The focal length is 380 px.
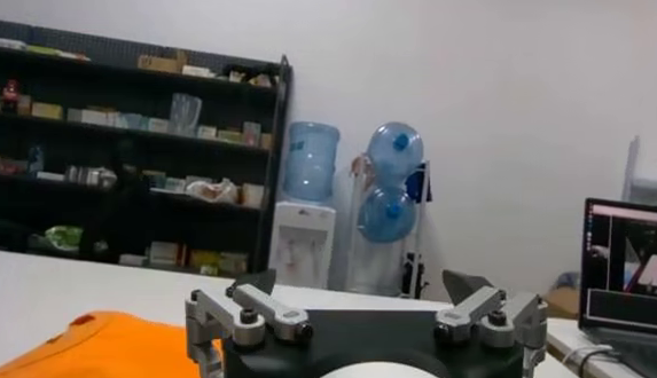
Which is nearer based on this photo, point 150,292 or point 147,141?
point 150,292

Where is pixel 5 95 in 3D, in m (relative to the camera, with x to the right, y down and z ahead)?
(-1.601, -0.463, 1.904)

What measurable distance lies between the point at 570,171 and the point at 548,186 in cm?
16.4

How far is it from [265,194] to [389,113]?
0.86m

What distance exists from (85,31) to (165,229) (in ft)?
3.97

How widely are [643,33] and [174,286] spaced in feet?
9.45

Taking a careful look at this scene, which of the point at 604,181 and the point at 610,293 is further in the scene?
the point at 604,181

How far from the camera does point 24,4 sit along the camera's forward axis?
2.14 meters

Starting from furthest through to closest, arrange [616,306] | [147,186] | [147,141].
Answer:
[147,141], [147,186], [616,306]

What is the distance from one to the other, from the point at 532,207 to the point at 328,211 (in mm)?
1303

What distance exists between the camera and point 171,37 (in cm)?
215.3

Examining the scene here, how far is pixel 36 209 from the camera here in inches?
82.30

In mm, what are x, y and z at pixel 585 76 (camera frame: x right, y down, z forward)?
(1556, -684, 2193)

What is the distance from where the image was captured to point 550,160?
2.22 metres

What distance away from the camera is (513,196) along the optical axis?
87.75 inches

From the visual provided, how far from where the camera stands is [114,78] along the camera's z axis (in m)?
2.09

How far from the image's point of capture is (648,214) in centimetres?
66.4

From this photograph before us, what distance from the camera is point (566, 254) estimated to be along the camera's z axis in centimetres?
225.0

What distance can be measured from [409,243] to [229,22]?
1645 mm

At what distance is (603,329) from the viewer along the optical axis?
2.172ft

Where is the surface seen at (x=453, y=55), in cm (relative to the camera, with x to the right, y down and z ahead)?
(73.9, -78.9, 217.7)

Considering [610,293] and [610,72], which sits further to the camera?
[610,72]

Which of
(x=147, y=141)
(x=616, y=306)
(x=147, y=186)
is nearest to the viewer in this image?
(x=616, y=306)
